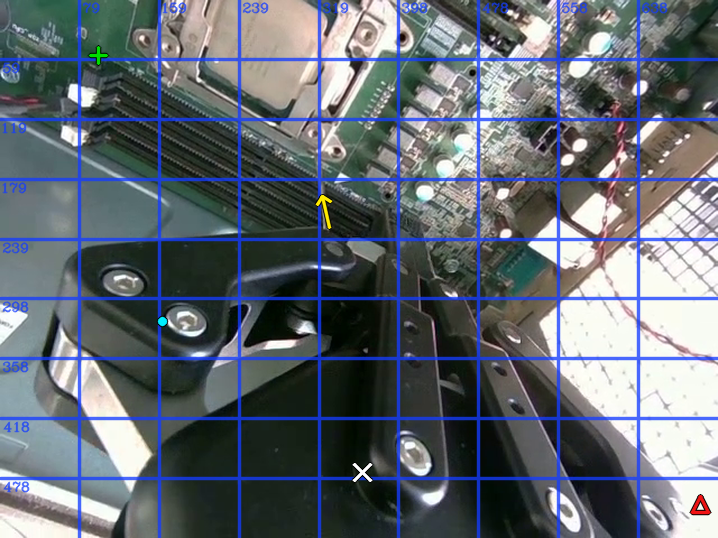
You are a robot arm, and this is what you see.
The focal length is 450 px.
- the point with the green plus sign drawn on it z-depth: 19.3 cm
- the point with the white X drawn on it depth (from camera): 6.3 cm
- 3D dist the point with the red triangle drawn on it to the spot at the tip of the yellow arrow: 17.4 cm
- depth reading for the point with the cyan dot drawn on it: 7.1 cm
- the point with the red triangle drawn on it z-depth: 11.3 cm
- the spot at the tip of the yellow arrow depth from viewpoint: 21.4 cm
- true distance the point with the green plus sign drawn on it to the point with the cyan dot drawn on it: 17.9 cm
